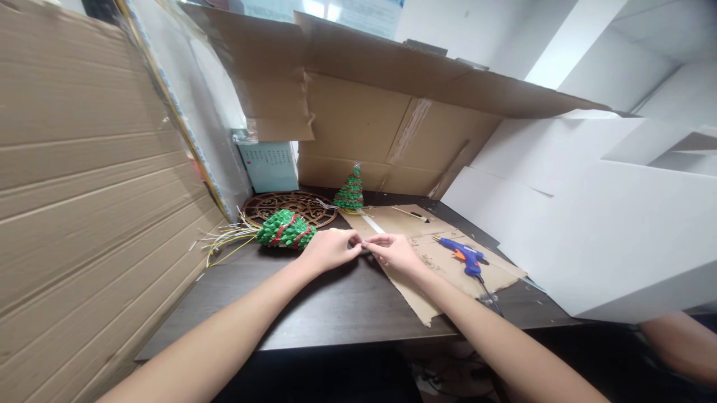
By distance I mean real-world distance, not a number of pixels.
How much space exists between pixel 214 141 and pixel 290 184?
10.73 inches

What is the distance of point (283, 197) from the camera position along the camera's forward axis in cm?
58.6

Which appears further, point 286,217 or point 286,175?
point 286,175

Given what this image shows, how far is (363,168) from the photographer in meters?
0.701

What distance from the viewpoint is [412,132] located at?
605 millimetres

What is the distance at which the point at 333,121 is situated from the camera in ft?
1.800

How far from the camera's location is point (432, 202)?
81.6 cm

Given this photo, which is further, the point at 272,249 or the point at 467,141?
the point at 467,141

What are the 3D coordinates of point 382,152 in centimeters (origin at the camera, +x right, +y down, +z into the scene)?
(9.4, -24.1, 64.2)

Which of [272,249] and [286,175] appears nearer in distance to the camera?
[272,249]

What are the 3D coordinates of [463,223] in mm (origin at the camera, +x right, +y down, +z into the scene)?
(381, 100, 637)

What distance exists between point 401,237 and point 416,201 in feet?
1.536

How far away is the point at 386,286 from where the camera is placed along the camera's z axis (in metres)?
0.333

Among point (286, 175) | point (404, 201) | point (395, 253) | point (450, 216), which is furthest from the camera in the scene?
point (404, 201)

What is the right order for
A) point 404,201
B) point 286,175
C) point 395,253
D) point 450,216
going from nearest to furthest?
point 395,253 → point 286,175 → point 450,216 → point 404,201

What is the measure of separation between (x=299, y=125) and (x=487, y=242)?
72.0 centimetres

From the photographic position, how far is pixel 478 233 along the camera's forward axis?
1.939 ft

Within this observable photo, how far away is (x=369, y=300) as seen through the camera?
304 mm

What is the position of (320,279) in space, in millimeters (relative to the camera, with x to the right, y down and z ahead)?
(-67, 190, 332)

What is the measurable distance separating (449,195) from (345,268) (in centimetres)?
63.8

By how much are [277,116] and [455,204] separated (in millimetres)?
746

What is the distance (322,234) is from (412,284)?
8.34 inches

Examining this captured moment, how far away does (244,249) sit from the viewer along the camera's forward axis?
359 millimetres
